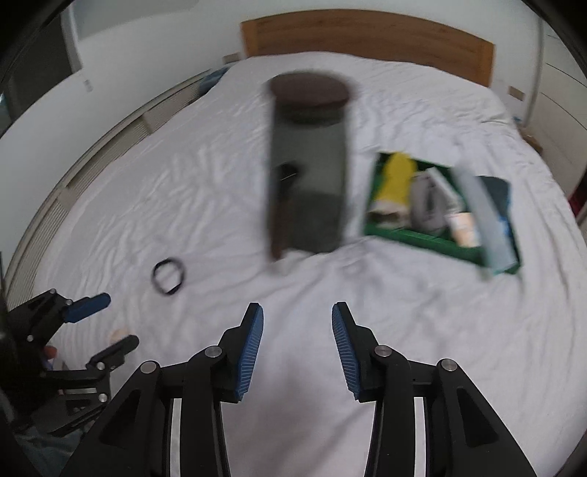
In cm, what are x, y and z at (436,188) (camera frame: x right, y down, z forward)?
(26.2, -11.0, 36.3)

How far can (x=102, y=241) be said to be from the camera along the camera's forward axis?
0.422 meters

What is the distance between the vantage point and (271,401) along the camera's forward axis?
0.226 metres

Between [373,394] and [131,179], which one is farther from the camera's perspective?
[131,179]

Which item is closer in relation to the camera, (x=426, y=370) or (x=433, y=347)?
(x=426, y=370)

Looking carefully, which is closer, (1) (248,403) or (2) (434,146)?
(1) (248,403)

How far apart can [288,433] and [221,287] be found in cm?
22.5

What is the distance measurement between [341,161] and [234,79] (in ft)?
4.015

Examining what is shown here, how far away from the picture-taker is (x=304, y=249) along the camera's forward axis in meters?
0.349

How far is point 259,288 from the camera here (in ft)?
1.051

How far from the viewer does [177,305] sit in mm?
314

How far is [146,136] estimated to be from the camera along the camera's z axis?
4.024 feet

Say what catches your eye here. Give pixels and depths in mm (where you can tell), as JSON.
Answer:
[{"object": "black hair band", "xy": [168, 276]}, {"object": "white bed", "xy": [422, 330], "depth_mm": 255}, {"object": "yellow cloth", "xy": [398, 178], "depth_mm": 393}, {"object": "tall dark jar", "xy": [308, 165], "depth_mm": 256}, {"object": "green tray", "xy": [415, 235], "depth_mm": 328}, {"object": "grey roll", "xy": [426, 206], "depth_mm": 353}]

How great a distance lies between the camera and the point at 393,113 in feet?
2.128

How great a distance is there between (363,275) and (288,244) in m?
0.120

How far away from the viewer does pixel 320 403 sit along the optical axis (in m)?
0.221

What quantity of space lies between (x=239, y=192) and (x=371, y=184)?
26.7 centimetres

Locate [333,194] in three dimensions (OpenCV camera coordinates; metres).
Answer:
(0.049, -0.070, 0.299)
